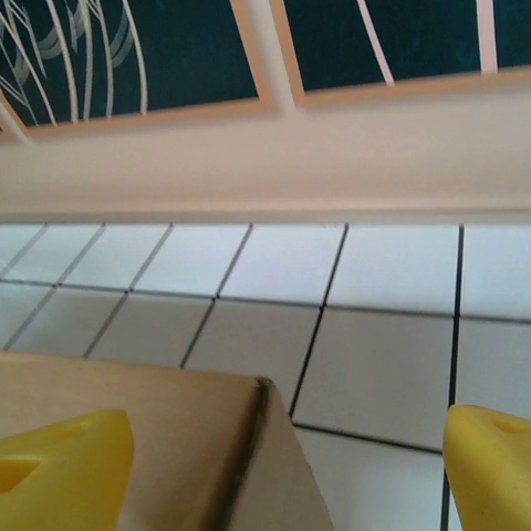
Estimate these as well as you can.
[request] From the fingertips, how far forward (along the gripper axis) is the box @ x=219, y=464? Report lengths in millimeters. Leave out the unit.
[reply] 7
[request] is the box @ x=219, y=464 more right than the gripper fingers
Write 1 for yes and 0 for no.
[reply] 0
